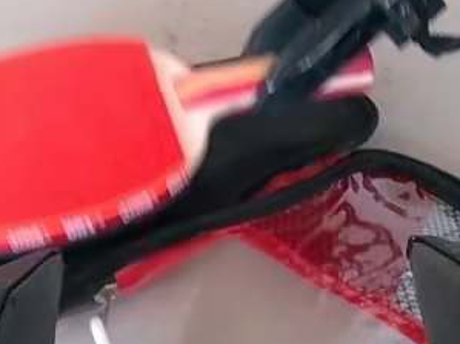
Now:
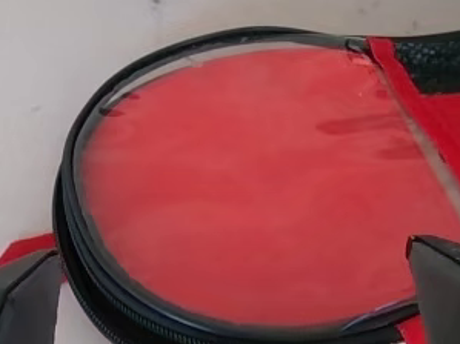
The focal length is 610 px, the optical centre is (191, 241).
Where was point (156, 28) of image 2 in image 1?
hidden
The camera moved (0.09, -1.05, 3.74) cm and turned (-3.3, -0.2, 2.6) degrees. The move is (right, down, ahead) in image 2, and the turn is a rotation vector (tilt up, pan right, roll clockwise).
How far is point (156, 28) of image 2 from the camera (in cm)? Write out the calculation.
In image 1: hidden, so can't triangulate
Estimated depth ≈ 37.5 cm
